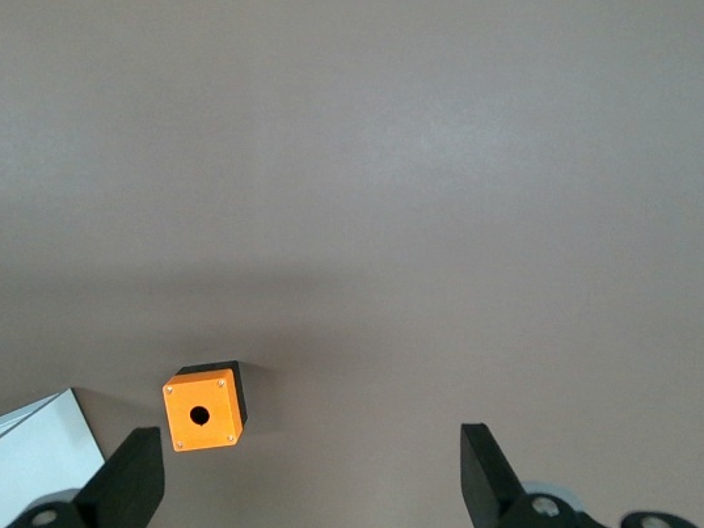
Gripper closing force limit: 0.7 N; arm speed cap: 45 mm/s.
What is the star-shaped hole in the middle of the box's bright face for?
The hole is round, not star-shaped.
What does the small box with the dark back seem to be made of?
It seems to be made of plastic.
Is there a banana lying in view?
No, there is no banana in view.
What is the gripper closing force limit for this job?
0.7 N
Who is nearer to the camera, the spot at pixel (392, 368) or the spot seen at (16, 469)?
The spot seen at (16, 469)
